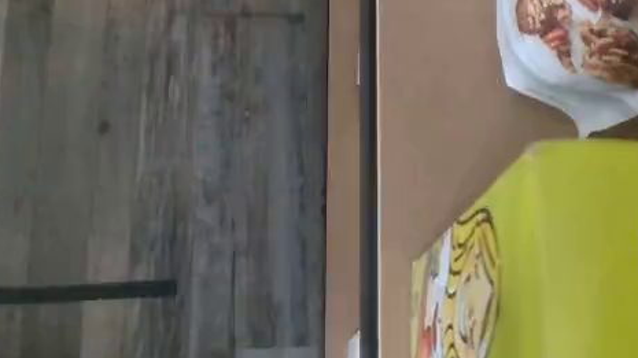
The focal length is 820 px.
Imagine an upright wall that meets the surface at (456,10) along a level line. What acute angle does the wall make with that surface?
90 degrees
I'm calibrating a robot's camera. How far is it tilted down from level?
76 degrees
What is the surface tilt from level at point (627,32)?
86 degrees
